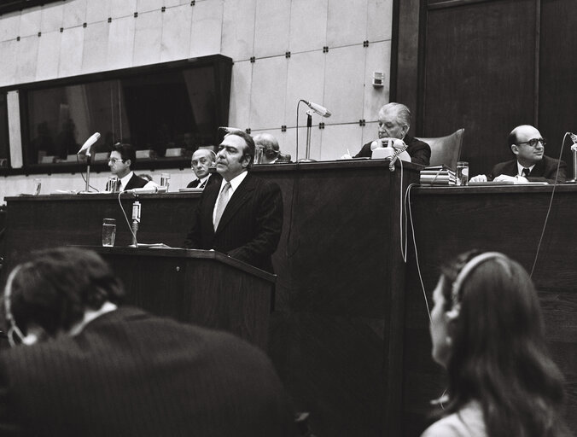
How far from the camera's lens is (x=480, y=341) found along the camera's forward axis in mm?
1345

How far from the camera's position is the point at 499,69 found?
6547 mm

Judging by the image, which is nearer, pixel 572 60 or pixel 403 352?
pixel 403 352

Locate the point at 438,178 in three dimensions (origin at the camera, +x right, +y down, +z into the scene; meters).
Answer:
(0.82, -0.22, 4.28)

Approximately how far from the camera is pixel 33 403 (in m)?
1.27

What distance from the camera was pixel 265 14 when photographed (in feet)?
25.5

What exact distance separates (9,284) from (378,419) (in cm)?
279

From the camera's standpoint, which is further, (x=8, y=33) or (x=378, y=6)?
(x=8, y=33)

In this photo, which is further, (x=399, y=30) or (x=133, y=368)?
(x=399, y=30)

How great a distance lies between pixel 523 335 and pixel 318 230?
298 cm

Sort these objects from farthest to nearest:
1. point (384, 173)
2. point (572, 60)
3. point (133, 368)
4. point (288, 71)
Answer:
point (288, 71) > point (572, 60) > point (384, 173) > point (133, 368)

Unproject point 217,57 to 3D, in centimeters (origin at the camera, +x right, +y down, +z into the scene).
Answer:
(-71, -161, 780)

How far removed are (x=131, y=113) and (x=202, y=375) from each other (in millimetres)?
7369

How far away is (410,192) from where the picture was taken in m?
4.20

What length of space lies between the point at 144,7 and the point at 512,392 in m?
8.02

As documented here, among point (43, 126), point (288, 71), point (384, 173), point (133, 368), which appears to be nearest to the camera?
point (133, 368)

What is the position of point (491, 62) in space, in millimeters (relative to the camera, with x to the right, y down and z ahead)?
(1708, -1313, 6586)

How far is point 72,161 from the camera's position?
8906mm

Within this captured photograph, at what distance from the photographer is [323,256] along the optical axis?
427 centimetres

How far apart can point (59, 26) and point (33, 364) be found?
8.82 metres

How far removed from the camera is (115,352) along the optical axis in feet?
4.40

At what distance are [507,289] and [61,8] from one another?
9037 millimetres

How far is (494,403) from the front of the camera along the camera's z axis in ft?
4.30
